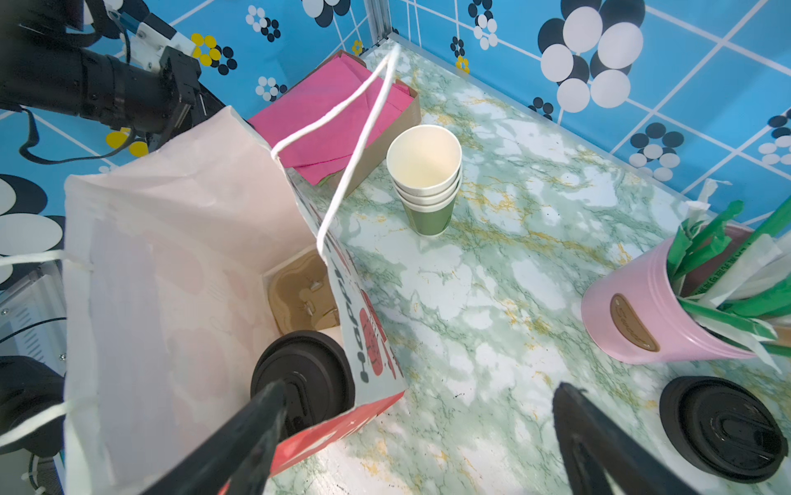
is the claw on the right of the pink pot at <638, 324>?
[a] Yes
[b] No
b
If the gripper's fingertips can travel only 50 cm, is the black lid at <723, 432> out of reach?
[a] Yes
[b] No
b
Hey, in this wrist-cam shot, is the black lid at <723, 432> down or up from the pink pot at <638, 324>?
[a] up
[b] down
b
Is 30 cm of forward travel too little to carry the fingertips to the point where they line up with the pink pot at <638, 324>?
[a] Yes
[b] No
b
